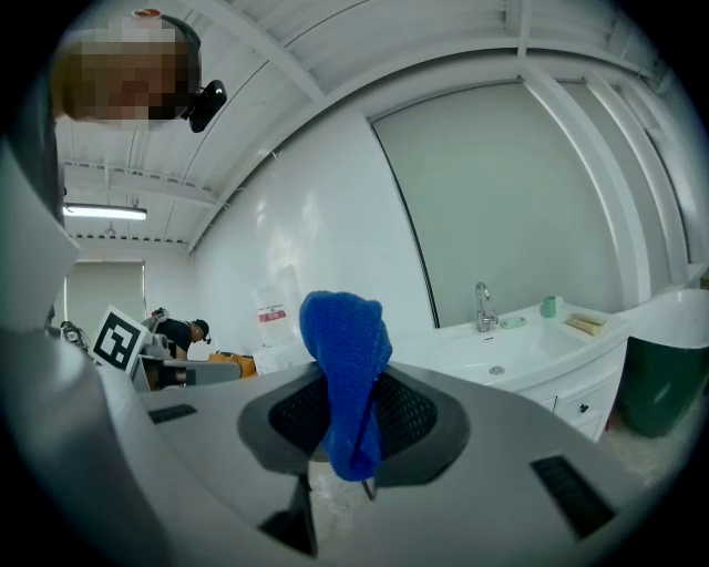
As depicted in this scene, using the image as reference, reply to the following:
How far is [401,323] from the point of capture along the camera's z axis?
1.026m

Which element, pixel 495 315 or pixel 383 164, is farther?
pixel 383 164

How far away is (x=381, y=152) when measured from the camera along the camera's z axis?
1.077 meters

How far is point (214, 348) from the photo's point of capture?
2391mm

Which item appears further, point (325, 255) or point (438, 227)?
point (325, 255)

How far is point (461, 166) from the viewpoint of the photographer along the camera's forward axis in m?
0.973

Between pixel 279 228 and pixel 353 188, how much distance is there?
83.0cm

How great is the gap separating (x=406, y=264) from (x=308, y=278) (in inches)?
30.72

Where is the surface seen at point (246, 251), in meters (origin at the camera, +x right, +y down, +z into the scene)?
(-1.303, -0.322, 1.797)

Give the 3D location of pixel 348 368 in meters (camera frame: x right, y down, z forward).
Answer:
(-0.003, 0.046, 0.079)

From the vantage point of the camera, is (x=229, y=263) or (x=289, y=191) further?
(x=229, y=263)

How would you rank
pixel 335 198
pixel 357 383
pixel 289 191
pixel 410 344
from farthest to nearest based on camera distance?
pixel 289 191
pixel 335 198
pixel 410 344
pixel 357 383

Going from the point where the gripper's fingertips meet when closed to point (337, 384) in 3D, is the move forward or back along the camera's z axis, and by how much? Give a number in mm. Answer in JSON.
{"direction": "back", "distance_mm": 28}

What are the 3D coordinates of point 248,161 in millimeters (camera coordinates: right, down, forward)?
(-1297, -1442, 1592)

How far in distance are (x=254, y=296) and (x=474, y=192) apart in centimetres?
181.5

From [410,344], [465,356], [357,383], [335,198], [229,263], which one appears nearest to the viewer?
[357,383]

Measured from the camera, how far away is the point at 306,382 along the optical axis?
0.234 ft

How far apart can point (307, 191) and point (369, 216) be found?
0.675m

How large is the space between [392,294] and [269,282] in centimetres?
122.3

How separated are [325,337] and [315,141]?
188.0cm

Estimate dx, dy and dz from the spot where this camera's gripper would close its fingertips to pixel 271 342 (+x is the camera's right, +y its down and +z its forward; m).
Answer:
(-0.641, 0.451, 1.078)

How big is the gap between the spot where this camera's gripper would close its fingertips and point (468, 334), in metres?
0.966

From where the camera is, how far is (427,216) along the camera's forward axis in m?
1.099

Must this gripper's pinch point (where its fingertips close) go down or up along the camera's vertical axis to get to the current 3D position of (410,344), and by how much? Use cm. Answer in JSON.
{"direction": "down", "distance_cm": 34.0}

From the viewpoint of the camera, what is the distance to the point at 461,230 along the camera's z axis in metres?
1.000

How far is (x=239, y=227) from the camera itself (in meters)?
1.884

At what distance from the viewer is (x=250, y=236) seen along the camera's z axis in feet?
5.758
